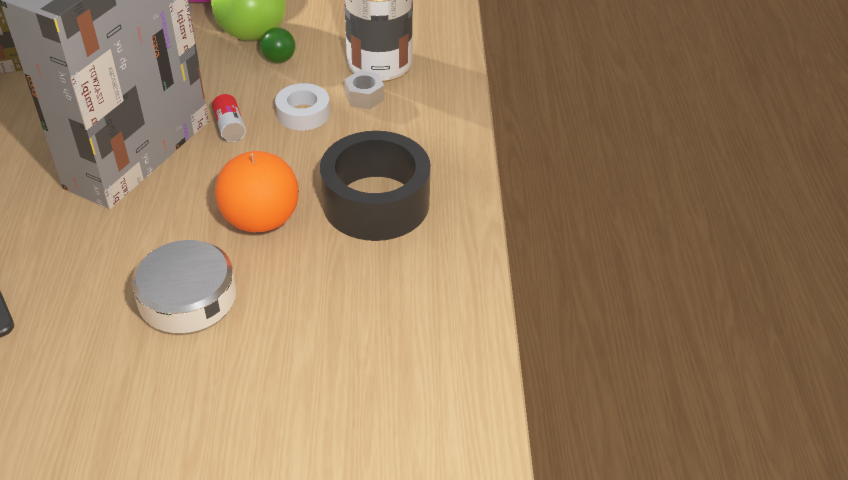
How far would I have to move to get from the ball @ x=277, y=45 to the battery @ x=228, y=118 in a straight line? ~130 mm
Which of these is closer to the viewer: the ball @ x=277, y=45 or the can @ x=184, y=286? The can
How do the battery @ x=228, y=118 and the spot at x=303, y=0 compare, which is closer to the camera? The battery @ x=228, y=118
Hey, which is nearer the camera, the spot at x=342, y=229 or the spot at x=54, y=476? The spot at x=54, y=476
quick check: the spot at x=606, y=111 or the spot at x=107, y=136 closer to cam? The spot at x=107, y=136
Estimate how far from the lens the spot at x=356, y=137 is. ~931 mm
